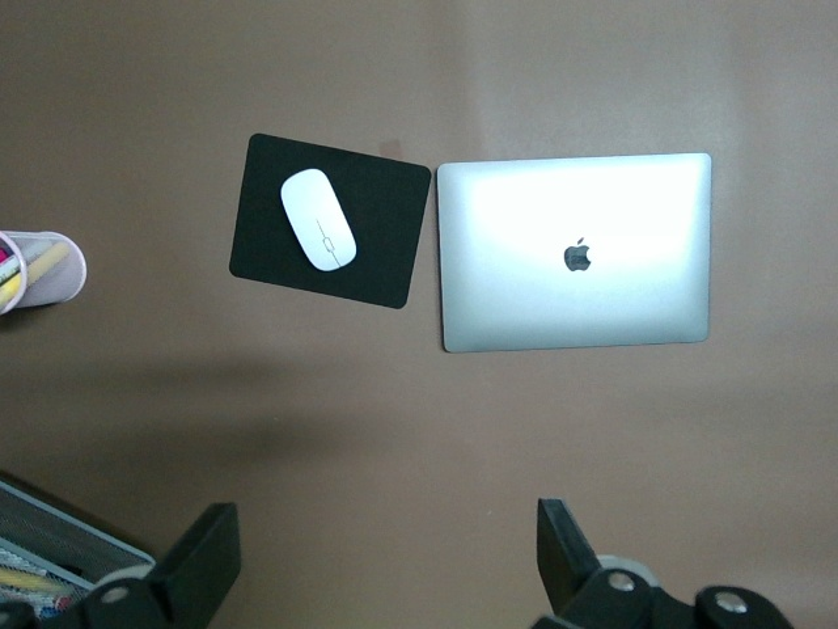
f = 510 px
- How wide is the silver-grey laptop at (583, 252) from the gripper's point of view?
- The silver-grey laptop at (583, 252): about 20.9 centimetres.
